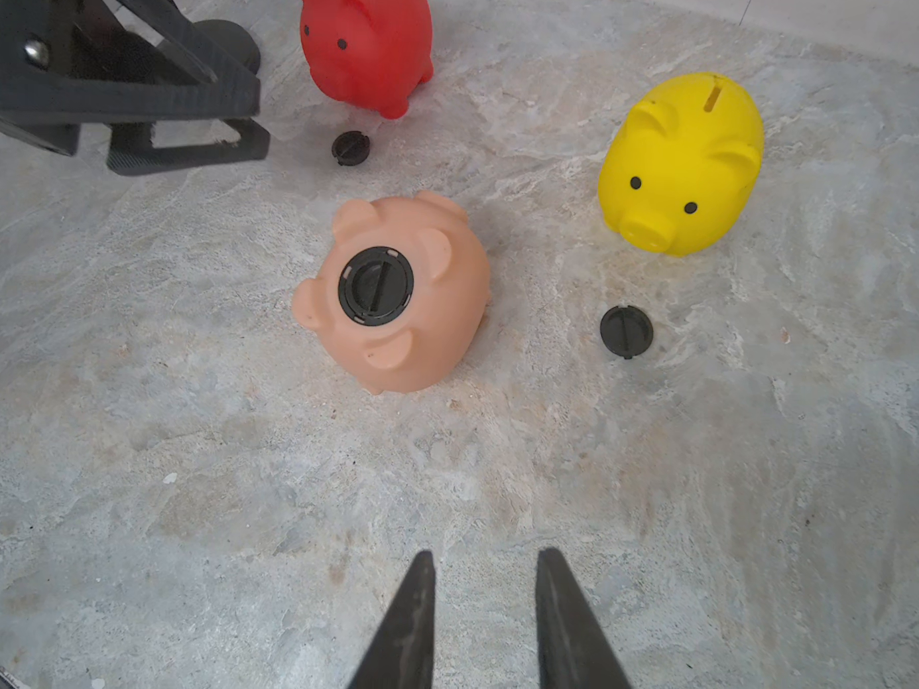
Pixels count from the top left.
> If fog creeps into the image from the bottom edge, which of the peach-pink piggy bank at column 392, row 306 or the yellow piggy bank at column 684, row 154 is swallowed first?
the peach-pink piggy bank
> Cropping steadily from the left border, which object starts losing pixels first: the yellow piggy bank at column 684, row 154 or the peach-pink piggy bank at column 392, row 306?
the peach-pink piggy bank
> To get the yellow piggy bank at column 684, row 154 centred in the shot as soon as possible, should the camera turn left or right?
right
